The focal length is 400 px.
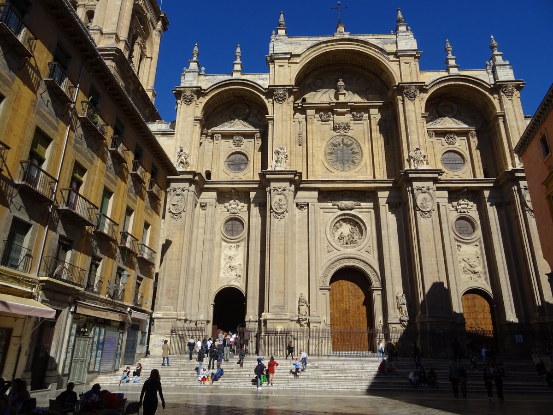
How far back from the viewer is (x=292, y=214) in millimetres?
25344

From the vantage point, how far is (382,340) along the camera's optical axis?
23.5 metres

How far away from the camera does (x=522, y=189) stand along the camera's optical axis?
24781 millimetres

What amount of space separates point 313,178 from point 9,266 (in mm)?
19699

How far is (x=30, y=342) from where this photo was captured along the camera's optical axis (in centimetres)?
1195

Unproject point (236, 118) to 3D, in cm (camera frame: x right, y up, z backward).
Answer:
(-307, 684, -3058)

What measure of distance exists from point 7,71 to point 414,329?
74.4 feet

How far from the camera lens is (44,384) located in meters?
12.5

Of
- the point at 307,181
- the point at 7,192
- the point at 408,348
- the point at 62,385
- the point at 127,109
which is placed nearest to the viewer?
the point at 7,192

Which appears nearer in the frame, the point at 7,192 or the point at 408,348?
the point at 7,192

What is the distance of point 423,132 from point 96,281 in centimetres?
2202

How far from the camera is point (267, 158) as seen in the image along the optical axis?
94.2 feet

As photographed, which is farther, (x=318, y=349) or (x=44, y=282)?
(x=318, y=349)

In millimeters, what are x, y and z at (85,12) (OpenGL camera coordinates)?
(-13317, 13606, -27656)

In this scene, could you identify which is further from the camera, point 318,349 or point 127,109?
point 318,349

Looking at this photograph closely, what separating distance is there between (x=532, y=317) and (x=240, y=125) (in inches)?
899

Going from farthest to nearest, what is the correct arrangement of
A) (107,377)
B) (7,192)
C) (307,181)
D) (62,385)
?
(307,181), (107,377), (62,385), (7,192)

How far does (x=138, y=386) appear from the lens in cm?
1512

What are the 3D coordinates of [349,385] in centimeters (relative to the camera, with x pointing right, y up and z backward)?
(298, -729, -1628)

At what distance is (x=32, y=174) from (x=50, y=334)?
5.23m

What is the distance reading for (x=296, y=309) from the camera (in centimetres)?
2408

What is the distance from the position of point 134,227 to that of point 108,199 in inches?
101

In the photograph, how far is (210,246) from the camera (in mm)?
26656
